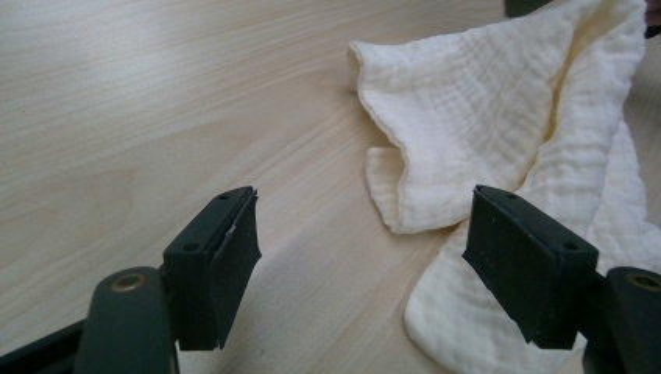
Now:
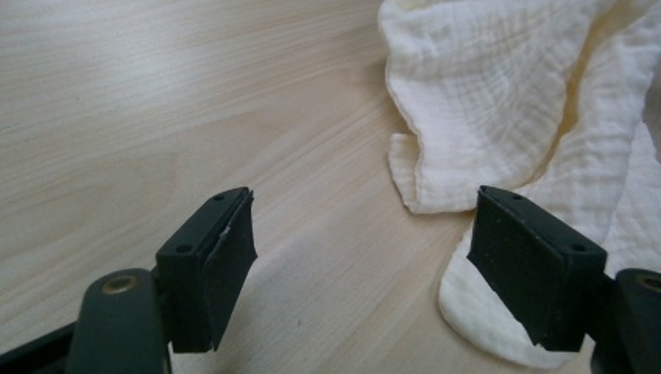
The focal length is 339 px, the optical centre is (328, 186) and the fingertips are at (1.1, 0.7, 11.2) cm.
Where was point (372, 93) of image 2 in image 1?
[345, 98]
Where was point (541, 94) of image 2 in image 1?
[528, 102]
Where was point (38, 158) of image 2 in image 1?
out of view
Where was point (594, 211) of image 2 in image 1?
[569, 223]
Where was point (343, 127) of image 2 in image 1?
[314, 136]
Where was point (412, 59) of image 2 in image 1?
[386, 70]
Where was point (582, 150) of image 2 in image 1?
[557, 159]
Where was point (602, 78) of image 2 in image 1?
[581, 85]
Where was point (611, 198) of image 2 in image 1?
[587, 210]
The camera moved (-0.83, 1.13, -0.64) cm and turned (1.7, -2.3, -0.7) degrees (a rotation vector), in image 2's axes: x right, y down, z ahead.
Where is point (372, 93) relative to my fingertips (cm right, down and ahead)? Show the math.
Same point in image 1: (345, 98)
Lens distortion: small
With the camera's turn undone = (345, 98) rotated by (-1.7, 2.3, 0.7) degrees = (360, 109)
Shift in y = 109 - 93 = 16 px
Pixels from centre = 109 - 186 = -77 px
Depth = (focal length × move down - pixels from centre × move ahead) / shift = (339 × 1.13 - (-77) × (-0.64)) / 16 = (383.07 - 49.28) / 16 = 333.79 / 16 = 20.9 cm
Right of the camera = (x - centre x) × depth / focal length = (372 - 328) × 20.9 / 339 = 2.7 cm
Down from the camera = (y - centre y) × depth / focal length = (93 - 186) × 20.9 / 339 = -5.7 cm
From the fingertips = (right, down, depth) - fingertips = (2.7, -5.7, 20.9) - (1.1, 0.7, 11.2) = (1.6, -6.4, 9.7) cm
Between the fingers? no
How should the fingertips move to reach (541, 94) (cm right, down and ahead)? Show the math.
Same point in image 1: (528, 102)
Lens distortion: small
With the camera's turn undone = (528, 102) rotated by (-1.7, 2.3, 0.7) degrees = (546, 113)
Shift in y = 113 - 94 = 19 px
Pixels from centre = 113 - 186 = -73 px
Depth = (focal length × move down - pixels from centre × move ahead) / shift = (339 × 1.13 - (-73) × (-0.64)) / 19 = (383.07 - 46.72) / 19 = 336.35 / 19 = 17.7 cm
Right of the camera = (x - centre x) × depth / focal length = (541 - 328) × 17.7 / 339 = 11.1 cm
Down from the camera = (y - centre y) × depth / focal length = (94 - 186) × 17.7 / 339 = -4.8 cm
From the fingertips = (right, down, depth) - fingertips = (11.1, -4.8, 17.7) - (1.1, 0.7, 11.2) = (10.0, -5.5, 6.5) cm
Between the fingers? no
